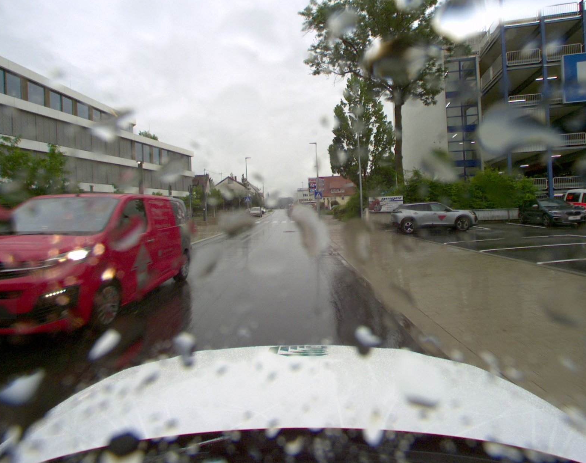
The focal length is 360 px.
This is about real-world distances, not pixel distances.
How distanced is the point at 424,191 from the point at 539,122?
10.3 metres

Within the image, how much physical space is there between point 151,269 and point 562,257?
9211mm

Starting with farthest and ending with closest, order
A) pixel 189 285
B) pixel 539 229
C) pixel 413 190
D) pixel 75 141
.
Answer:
pixel 75 141
pixel 413 190
pixel 539 229
pixel 189 285

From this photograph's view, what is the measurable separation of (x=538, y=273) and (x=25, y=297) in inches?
337

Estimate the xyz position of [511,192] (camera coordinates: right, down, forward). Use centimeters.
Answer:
(1391, -247, 2290)

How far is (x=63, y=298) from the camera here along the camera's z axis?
14.7ft

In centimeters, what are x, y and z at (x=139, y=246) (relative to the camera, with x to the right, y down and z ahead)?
(-238, 21, 561)

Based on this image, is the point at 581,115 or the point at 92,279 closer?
the point at 92,279

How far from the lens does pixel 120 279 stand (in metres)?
4.99

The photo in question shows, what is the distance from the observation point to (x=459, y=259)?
9369 millimetres

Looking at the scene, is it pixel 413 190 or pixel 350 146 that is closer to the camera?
pixel 413 190

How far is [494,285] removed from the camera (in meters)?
6.44

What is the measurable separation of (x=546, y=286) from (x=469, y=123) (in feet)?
94.4

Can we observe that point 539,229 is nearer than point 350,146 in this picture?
Yes

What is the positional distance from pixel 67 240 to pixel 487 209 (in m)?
23.7

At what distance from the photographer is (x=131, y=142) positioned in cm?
5628

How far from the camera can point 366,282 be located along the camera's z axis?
7.55 metres

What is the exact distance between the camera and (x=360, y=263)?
996 cm

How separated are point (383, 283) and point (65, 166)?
72.4 feet

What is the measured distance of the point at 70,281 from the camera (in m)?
4.43

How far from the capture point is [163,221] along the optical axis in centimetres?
680

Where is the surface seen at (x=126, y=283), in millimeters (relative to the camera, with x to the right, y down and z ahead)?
(-2365, 713, 5155)

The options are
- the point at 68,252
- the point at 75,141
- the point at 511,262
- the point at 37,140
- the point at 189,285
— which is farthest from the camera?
the point at 75,141
